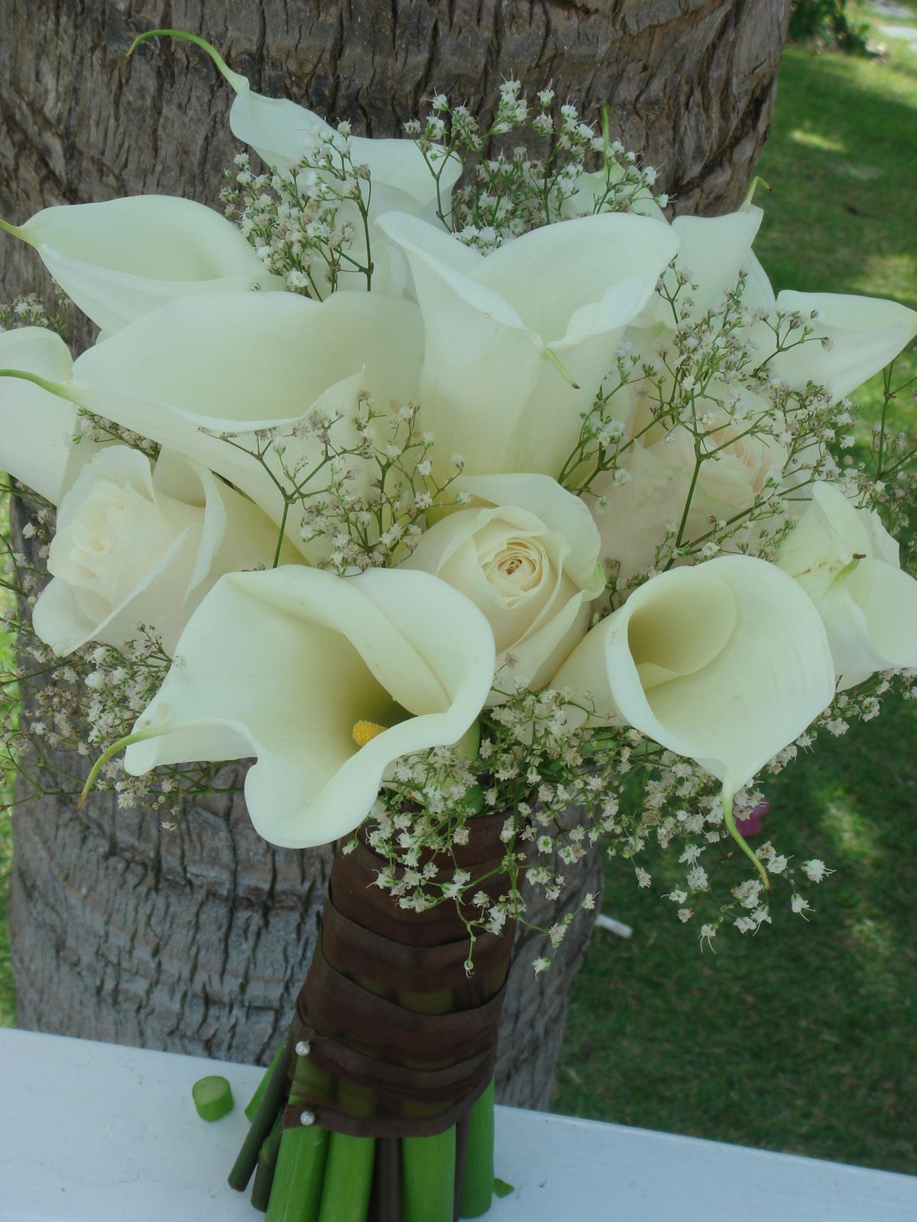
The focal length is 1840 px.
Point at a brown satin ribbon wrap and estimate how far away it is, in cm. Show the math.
Position in the image: (399, 1003)
Endpoints: (358, 1136), (472, 820)
Apparent size = sqrt((472 - 358)**2 + (1136 - 820)**2) = 336 px
Actual size ~ 12.0 cm
Depth = focal length * actual size / apparent size = 1840 * 12.0 / 336 = 65.7 cm
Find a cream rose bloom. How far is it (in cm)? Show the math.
Position in the image: (144, 549)
Endpoints: (34, 615), (238, 495)
Apparent size = sqrt((238 - 34)**2 + (615 - 495)**2) = 237 px
Actual size ~ 7.4 cm
Depth = focal length * actual size / apparent size = 1840 * 7.4 / 237 = 57.5 cm
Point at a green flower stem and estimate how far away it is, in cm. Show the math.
Position in the image: (262, 1120)
Endpoints: (236, 1191), (291, 1034)
Apparent size = sqrt((291 - 236)**2 + (1191 - 1034)**2) = 166 px
Actual size ~ 6.4 cm
Depth = focal length * actual size / apparent size = 1840 * 6.4 / 166 = 70.9 cm
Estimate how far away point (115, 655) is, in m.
0.580
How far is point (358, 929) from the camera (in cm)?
64.8
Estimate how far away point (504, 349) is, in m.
0.541
